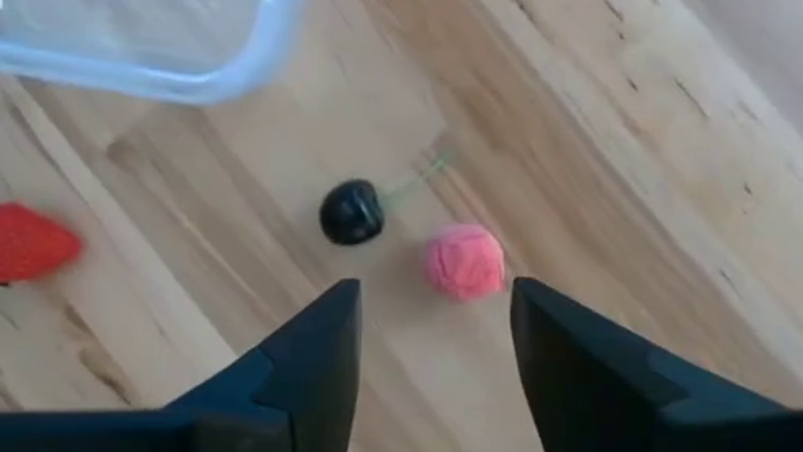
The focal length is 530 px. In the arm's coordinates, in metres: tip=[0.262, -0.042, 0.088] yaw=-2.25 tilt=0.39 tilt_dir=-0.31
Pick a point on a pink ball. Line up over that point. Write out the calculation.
Pink ball: at (465, 261)
Spot straight below the gripper: (451, 260)
Error right in the picture ≈ 0.005 m
Error up in the picture ≈ -0.001 m
Picture right, in the arm's axes = (cos(yaw), sin(yaw)) = (cos(-2.25), sin(-2.25)) = (-0.628, -0.778)
Picture up, in the arm's axes = (-sin(yaw), cos(yaw)) = (0.778, -0.628)
Move = error right * picture right + error up * picture up = 0.005 * (-0.628, -0.778) + (-0.001) * (0.778, -0.628) = (-0.004, -0.003) m
Goal = tip + move = (0.262, -0.042) + (-0.004, -0.003) = (0.258, -0.045) m
Distance to move = sqrt((-0.004)^2 + (-0.003)^2) = 0.005 m
Lined up to begin with (within 0.02 m)? 0.005 < 0.02, so yes
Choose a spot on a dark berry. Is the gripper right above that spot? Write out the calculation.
Dark berry: at (352, 215)
Spot straight below the gripper: (451, 260)
Error right in the picture ≈ -0.037 m
Error up in the picture ≈ 0.015 m
Picture right, in the arm's axes = (cos(yaw), sin(yaw)) = (cos(-2.25), sin(-2.25)) = (-0.628, -0.778)
Picture up, in the arm's axes = (-sin(yaw), cos(yaw)) = (0.778, -0.628)
Move = error right * picture right + error up * picture up = -0.037 * (-0.628, -0.778) + 0.015 * (0.778, -0.628) = (0.035, 0.019) m
Goal = tip + move = (0.262, -0.042) + (0.035, 0.019) = (0.297, -0.023) m
Distance to move = sqrt(0.035^2 + 0.019^2) = 0.040 m
Lined up (within 0.02 m)? 0.040 >= 0.02, so no
